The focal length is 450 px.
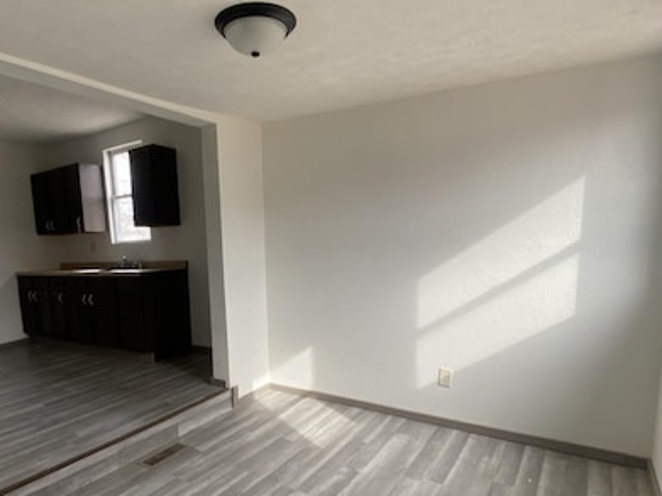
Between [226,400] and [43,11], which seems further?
[226,400]

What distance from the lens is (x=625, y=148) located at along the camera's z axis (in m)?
2.86

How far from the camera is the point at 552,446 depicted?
296cm

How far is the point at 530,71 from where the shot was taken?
9.84ft

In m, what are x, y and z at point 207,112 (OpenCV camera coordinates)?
(-0.93, -0.97, 3.30)

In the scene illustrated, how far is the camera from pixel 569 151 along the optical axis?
9.69ft

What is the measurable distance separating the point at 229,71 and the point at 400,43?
0.89 meters

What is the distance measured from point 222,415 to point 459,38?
2821 mm

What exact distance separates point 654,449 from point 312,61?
2.83 metres

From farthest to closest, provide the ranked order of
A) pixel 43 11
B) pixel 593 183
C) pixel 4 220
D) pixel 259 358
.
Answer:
pixel 4 220, pixel 259 358, pixel 593 183, pixel 43 11

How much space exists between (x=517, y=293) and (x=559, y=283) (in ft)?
0.75

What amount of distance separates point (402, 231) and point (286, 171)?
108 centimetres

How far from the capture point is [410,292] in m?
3.33

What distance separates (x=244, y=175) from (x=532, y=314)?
2.29m

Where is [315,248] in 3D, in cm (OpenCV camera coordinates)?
(-16, 2, 366)

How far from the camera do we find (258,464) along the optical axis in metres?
2.57

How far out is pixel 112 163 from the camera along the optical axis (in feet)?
16.5

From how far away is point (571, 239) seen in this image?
2.94 metres

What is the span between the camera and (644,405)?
2799 millimetres

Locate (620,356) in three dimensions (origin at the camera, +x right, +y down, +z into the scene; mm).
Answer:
(1619, 655, 2851)

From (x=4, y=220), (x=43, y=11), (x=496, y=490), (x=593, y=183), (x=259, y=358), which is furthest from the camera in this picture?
(x=4, y=220)

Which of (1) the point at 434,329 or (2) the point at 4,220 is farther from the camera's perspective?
(2) the point at 4,220

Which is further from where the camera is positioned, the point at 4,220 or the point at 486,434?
the point at 4,220
